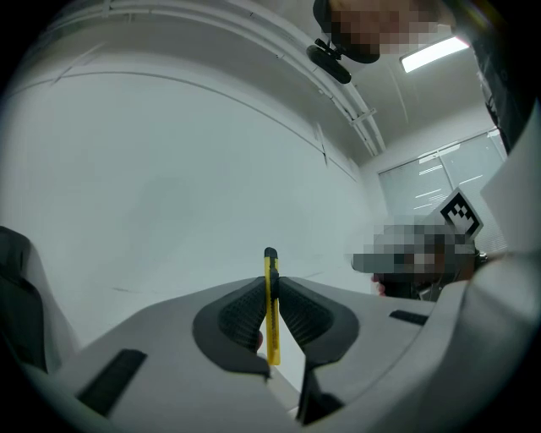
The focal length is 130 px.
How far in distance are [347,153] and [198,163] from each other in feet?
7.150

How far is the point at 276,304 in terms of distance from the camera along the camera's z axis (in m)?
0.103

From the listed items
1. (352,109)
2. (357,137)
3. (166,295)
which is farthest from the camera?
(357,137)

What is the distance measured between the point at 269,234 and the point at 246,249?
5.28 inches

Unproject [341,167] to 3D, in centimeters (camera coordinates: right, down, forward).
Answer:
(86.5, -60.9, 140.3)

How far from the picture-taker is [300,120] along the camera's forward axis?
1.128 metres

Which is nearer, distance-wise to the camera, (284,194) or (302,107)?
(284,194)

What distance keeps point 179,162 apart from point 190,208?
0.193 m

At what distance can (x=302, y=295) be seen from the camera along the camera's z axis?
0.076m

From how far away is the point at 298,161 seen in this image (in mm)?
872

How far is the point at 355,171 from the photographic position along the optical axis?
1.783 metres

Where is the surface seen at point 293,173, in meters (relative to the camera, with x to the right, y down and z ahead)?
(0.143, -0.277, 0.799)

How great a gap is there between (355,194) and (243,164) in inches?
60.57

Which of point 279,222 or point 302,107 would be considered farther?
point 302,107

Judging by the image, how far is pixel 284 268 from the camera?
597mm

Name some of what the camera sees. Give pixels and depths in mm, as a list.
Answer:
- utility knife [270,326]: 95 mm

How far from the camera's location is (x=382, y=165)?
1.687m

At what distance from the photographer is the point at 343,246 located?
3.290 feet
